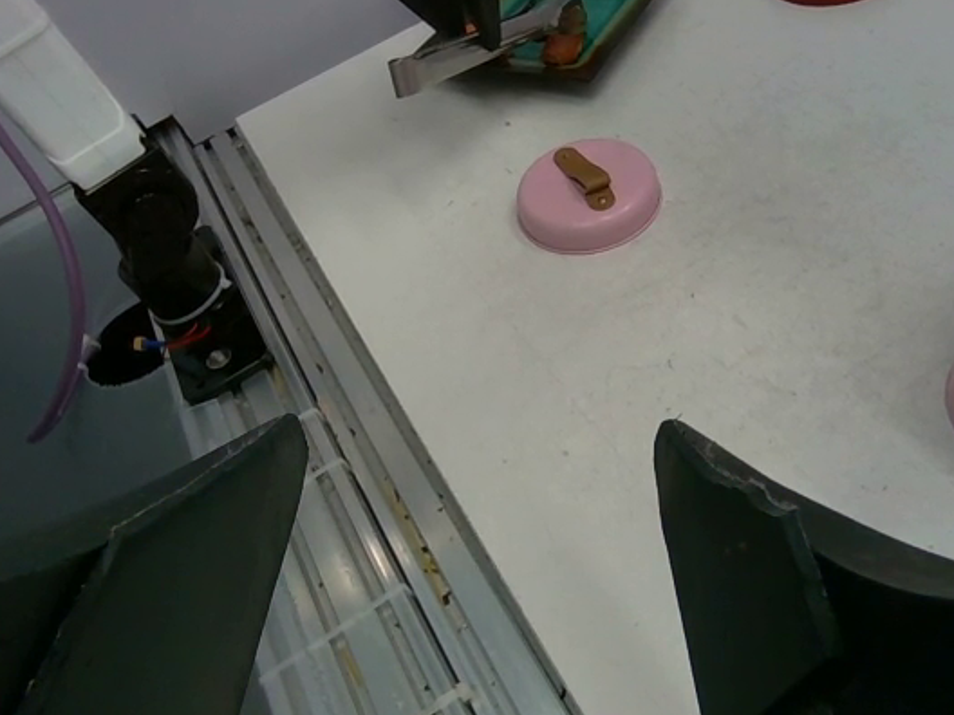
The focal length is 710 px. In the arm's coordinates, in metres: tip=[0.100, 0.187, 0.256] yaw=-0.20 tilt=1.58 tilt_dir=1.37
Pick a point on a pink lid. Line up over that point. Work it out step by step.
Pink lid: pixel (557, 219)
Where the gripper would land: (615, 712)
Offset right in the image ≈ -0.008 m
Offset up in the image ≈ 0.321 m
Image right, in the arm's axes = (cos(yaw), sin(yaw)) = (cos(-0.20), sin(-0.20)) = (0.980, -0.199)
Image up, in the arm's axes = (-sin(yaw), cos(yaw)) = (0.199, 0.980)
Move = offset right * image right + offset up * image up = -0.008 * (0.980, -0.199) + 0.321 * (0.199, 0.980) = (0.056, 0.316) m
Target = tip + move = (0.100, 0.187) + (0.056, 0.316) = (0.156, 0.503) m
Length of the move = sqrt(0.056^2 + 0.316^2) = 0.321 m
Lined up to begin with (within 0.02 m)? 0.321 >= 0.02, so no
